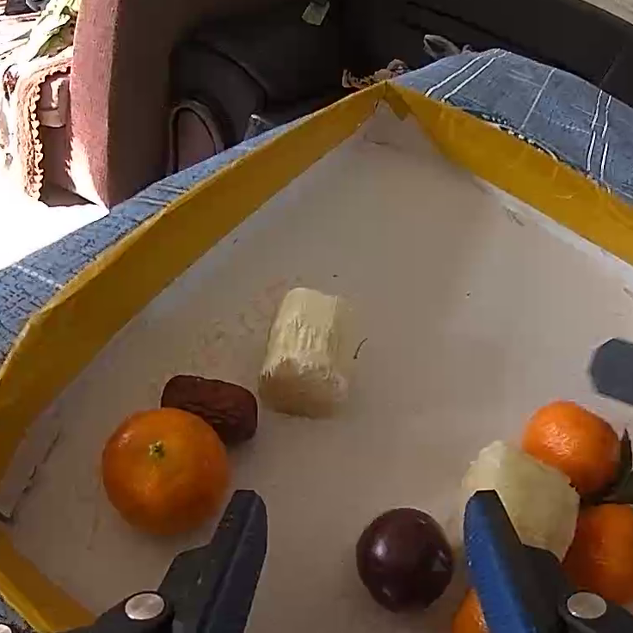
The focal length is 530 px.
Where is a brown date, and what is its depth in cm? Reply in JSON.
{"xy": [210, 407], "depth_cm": 15.0}
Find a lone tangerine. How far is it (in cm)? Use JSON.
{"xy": [163, 470], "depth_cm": 12.4}
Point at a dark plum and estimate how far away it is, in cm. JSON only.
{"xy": [403, 558], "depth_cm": 13.2}
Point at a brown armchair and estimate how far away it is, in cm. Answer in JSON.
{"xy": [196, 11], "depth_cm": 103.8}
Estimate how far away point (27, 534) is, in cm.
12.2
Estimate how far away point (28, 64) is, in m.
1.097
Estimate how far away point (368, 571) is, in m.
0.132
